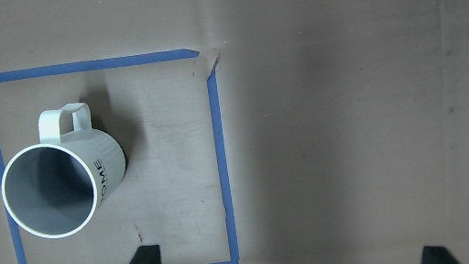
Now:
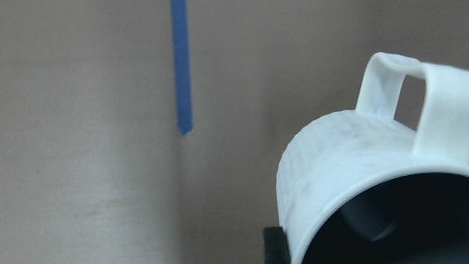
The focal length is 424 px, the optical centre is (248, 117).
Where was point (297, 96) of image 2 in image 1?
out of view
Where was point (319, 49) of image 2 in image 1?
out of view
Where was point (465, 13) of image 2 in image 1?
out of view
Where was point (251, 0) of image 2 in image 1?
out of view
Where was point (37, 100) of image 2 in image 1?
out of view
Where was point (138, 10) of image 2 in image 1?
out of view
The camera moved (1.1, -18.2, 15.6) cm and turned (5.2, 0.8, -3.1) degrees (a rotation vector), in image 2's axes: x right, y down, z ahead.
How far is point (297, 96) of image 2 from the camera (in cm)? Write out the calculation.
Match in image 1: out of view, so can't triangulate
Depth ≈ 26.8 cm
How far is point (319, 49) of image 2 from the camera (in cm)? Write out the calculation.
Match in image 1: out of view, so can't triangulate
Depth ≈ 26.5 cm
